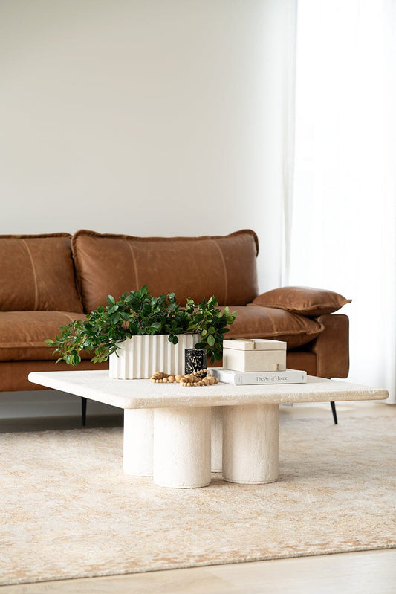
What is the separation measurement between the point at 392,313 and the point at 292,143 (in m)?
1.15

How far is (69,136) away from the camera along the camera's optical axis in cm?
438

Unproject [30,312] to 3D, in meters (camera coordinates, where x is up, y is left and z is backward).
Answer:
(-0.07, 0.72, -3.52)

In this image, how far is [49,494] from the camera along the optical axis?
2.33m

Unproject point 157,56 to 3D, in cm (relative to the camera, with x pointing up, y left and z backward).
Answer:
(135, 23, -460)

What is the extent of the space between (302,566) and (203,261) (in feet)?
8.50

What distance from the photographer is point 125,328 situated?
262cm

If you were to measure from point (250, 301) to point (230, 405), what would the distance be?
1.98 meters

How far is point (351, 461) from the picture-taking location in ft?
9.46

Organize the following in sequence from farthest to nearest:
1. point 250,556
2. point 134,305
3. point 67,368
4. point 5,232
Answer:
point 5,232
point 67,368
point 134,305
point 250,556

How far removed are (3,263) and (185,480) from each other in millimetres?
1783

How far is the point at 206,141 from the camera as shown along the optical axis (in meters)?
4.71

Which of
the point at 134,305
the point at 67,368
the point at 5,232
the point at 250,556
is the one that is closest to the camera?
the point at 250,556

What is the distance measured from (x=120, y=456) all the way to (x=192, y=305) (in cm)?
69

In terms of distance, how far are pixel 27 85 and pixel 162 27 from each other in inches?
34.0

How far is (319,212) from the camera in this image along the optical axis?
482 centimetres

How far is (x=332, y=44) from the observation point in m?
4.84

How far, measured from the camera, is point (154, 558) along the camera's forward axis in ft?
5.60

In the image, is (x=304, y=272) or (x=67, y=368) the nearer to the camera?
(x=67, y=368)

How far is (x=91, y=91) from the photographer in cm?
443

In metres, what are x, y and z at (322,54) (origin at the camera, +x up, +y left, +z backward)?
(1.43, -0.74, -4.83)

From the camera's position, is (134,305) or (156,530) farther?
(134,305)
